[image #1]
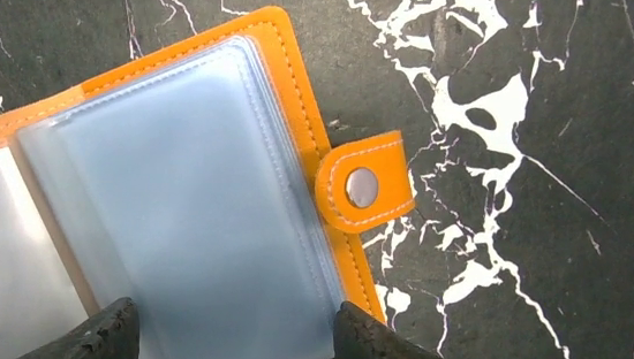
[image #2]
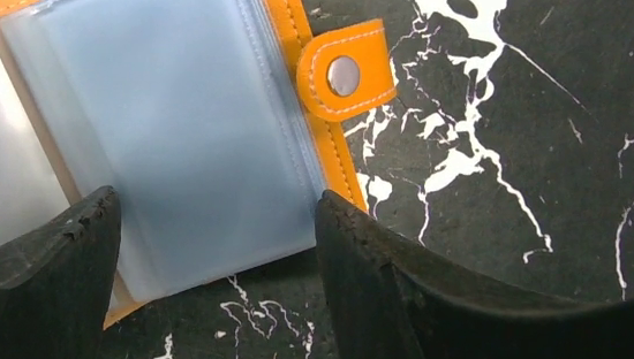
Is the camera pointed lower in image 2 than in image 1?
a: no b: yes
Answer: b
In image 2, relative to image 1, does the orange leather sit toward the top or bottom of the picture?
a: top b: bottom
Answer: a
